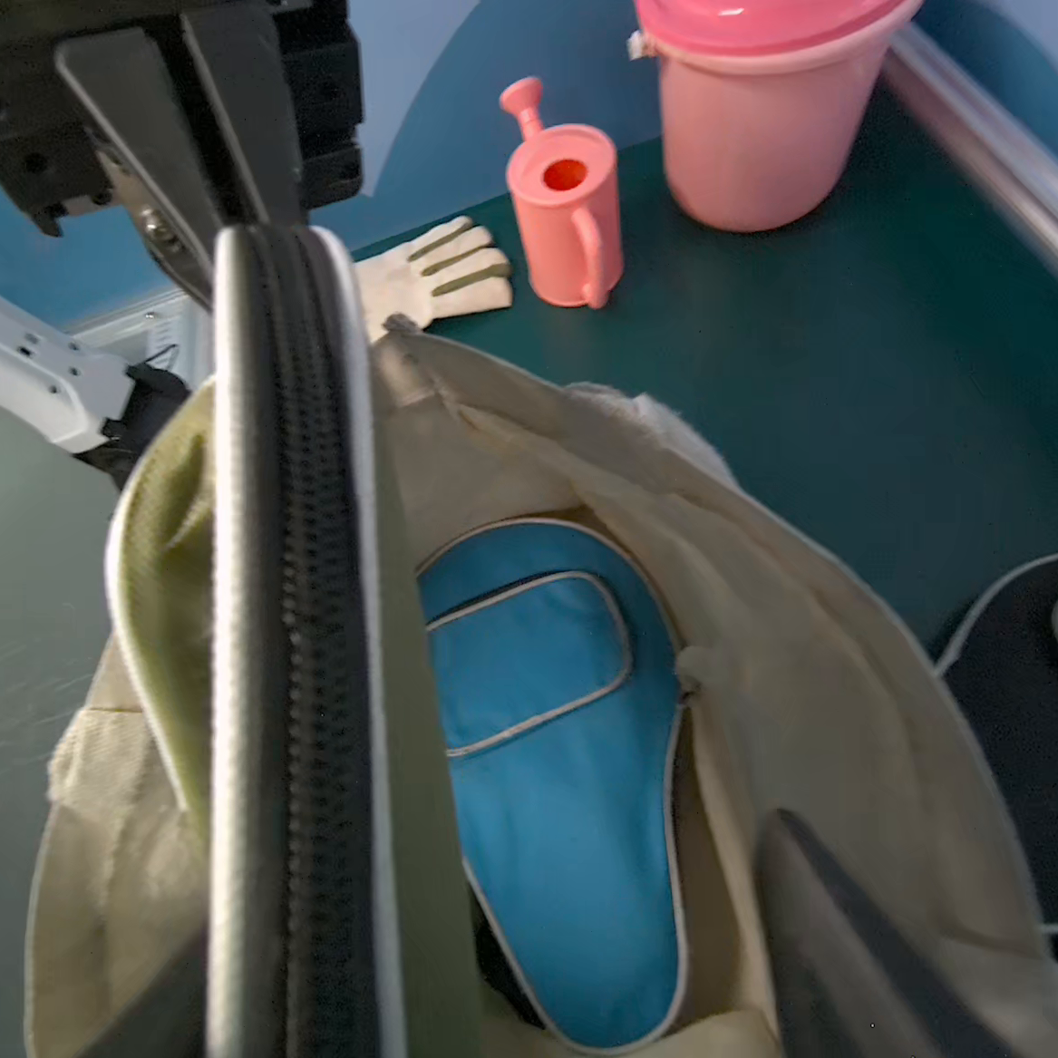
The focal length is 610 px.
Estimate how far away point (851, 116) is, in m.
0.52
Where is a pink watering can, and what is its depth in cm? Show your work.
Pixel: (564, 160)
Opposite edges: (513, 197), (616, 187)
Apparent size = sqrt((616 - 513)**2 + (197 - 187)**2) = 103 px
Physical size ~ 9.1 cm
Distance from the camera = focal length * physical size / apparent size = 610 * 9.1 / 103 = 53.9 cm
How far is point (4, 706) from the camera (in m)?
0.56
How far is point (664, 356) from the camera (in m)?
0.57
